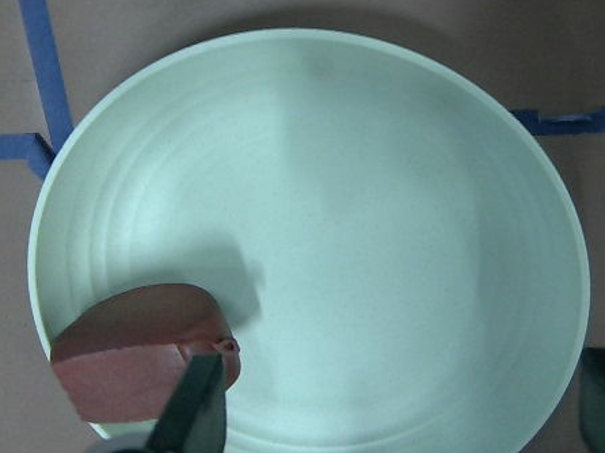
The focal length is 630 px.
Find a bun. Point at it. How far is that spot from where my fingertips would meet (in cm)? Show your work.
Where the fingertips would meet: at (398, 373), depth ≈ 16.0 cm
Bun: at (136, 369), depth ≈ 21.4 cm
Ahead = object depth − fingertip depth = 21.4 − 16.0 = 5.4 cm
Right of the fingertips ≈ -8.5 cm
Down from the fingertips ≈ 1.8 cm
Straight-line distance = √(ahead² + right² + down²) = √(5.4² + (-8.5)² + 1.8²) = 10.2 cm
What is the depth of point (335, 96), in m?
0.221
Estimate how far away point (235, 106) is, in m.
0.224
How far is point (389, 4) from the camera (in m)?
0.216
